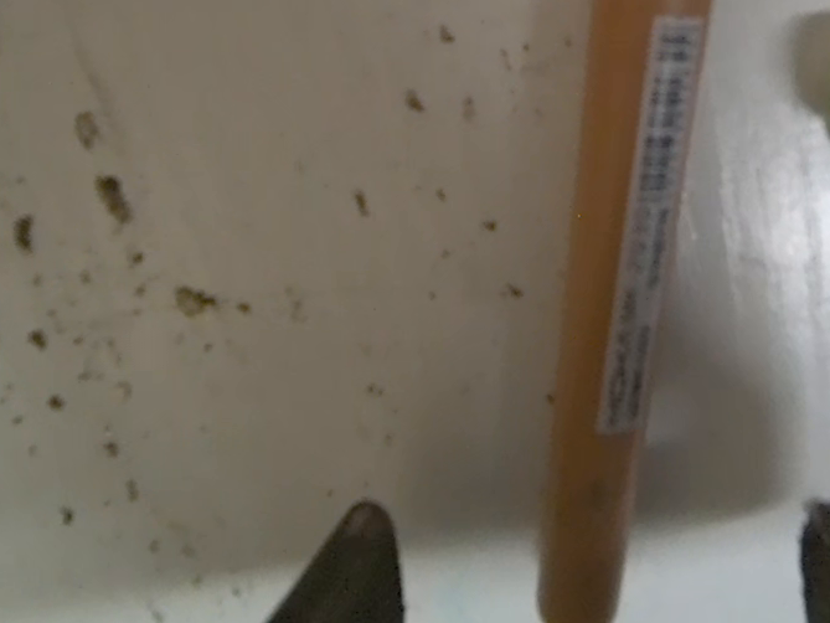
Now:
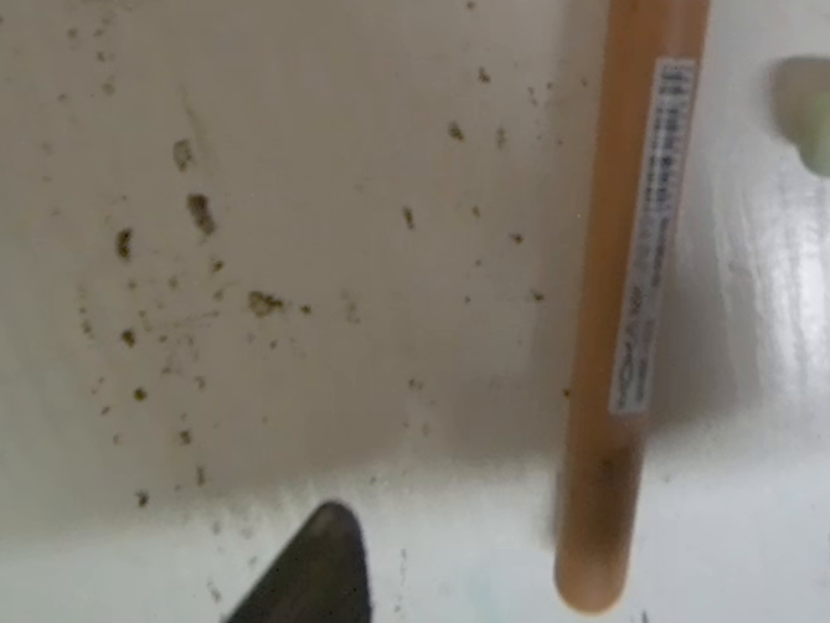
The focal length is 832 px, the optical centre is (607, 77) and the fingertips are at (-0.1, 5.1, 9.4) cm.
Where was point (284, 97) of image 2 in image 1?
[205, 61]
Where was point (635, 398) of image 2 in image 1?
[628, 415]
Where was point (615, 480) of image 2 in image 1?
[605, 497]
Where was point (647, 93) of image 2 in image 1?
[643, 59]
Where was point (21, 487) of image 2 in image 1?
out of view
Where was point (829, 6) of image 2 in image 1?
out of view
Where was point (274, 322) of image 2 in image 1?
[208, 321]
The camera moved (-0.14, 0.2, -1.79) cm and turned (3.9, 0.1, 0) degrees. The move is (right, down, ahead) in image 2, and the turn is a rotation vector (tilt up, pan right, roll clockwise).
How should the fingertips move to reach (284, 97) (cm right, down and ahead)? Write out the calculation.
In image 1: (205, 61)
Lens distortion: small
Corrected for the turn = (205, 61) rotated by (-3.9, -0.1, 0) degrees = (203, 118)
Shift in x = 203 - 284 = -81 px
Pixels from centre = 203 - 607 = -404 px
Depth = (focal length * move right - pixels from centre * move ahead) / shift = (832 * (-0.14) - (-404) * (-1.79)) / (-81) = (-116.48 - 723.16) / (-81) = -839.64 / (-81) = 10.4 cm
Right of the camera = (x - centre x) * depth / focal length = (284 - 607) * 10.4 / 832 = -4.0 cm
Down from the camera = (y - centre y) * depth / focal length = (97 - 77) * 10.4 / 832 = 0.2 cm
Offset = (right, down, depth) - fingertips = (-4.0, 0.2, 10.4) - (-0.1, 5.1, 9.4) = (-3.9, -4.9, 1.0) cm
Would the fingertips close on that exact spot? no
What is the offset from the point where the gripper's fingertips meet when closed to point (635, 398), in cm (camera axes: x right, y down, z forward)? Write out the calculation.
In image 1: (628, 415)
Lens distortion: small
Corrected for the turn = (628, 415) rotated by (-3.9, -0.1, 0) degrees = (627, 483)
Shift in y = 483 - 398 = 85 px
Pixels from centre = 483 - 77 = 406 px
Depth = (focal length * move down - pixels from centre * move ahead) / shift = (832 * 0.2 - 406 * (-1.79)) / 85 = (166.4 - (-726.74)) / 85 = 893.14 / 85 = 10.5 cm
Right of the camera ~ 0.4 cm
Down from the camera ~ 3.8 cm
Offset = (right, down, depth) - fingertips = (0.4, 3.8, 10.5) - (-0.1, 5.1, 9.4) = (0.5, -1.3, 1.1) cm
Would the fingertips close on that exact spot? no
